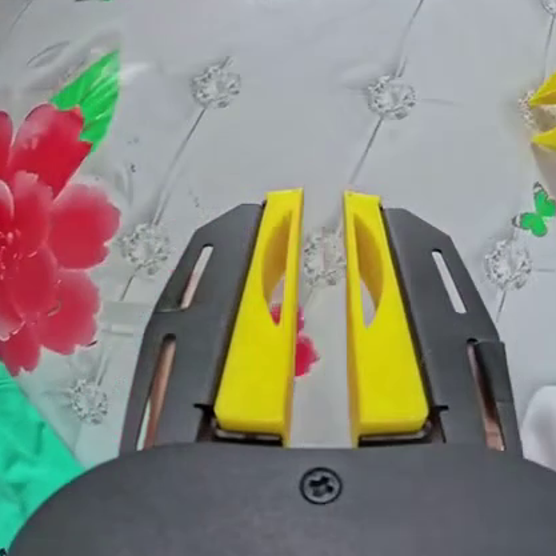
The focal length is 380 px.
> Can you tell how far the spot at (402,456) is from the camera?
0.055 meters
> is the spot at (12,18) further away than 0.58 meters from cam
Return a boolean.
false
> is the spot at (535,186) nearer to camera compared to the spot at (18,63)
Return a boolean.
true
> Estimate how far from the lens the spot at (188,190) is.
0.229 meters
> Depth reading at the spot at (404,28)?
0.211 meters
> Under 0.1 meters from the camera, the spot at (186,215)? Return a boolean.
false
